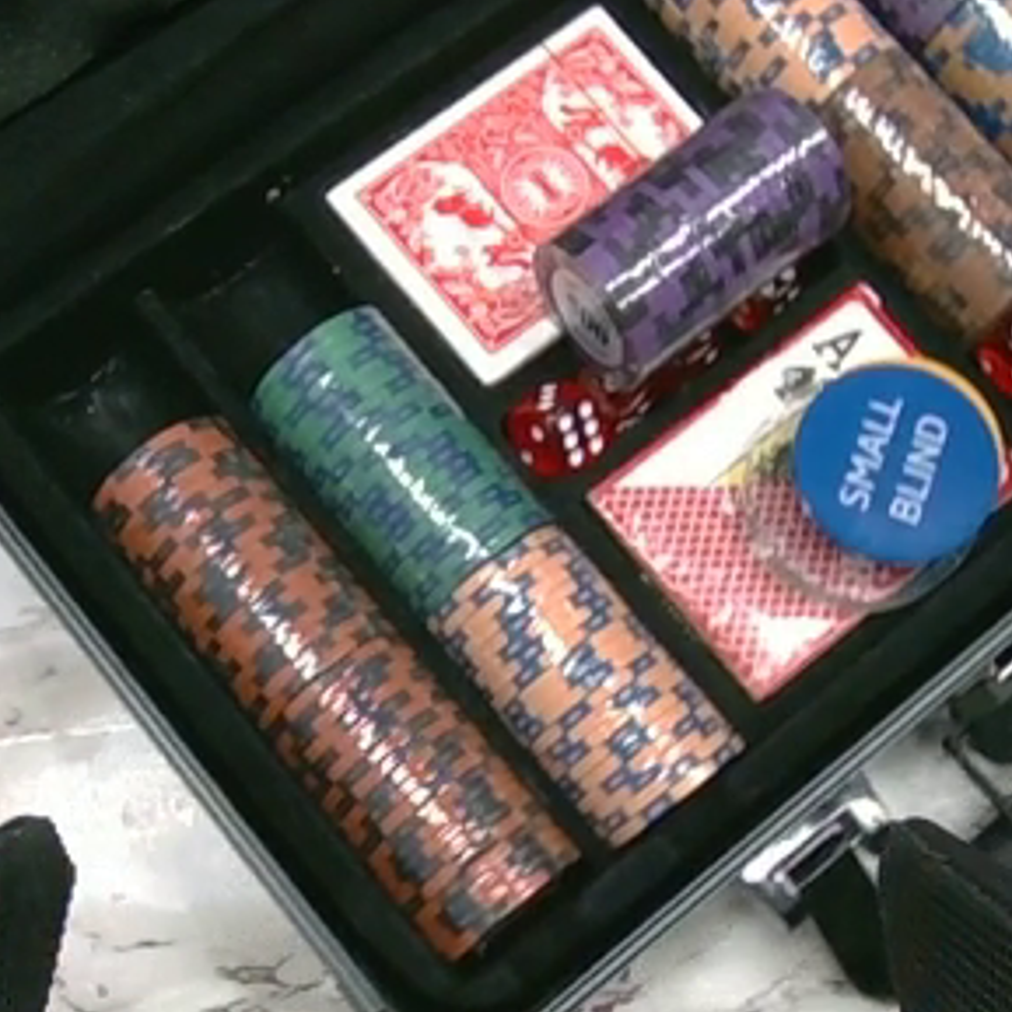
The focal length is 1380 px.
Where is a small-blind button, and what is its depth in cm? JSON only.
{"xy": [898, 456], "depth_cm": 31.7}
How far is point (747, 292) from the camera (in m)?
0.322
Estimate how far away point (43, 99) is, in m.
0.303
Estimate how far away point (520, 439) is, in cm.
32.5
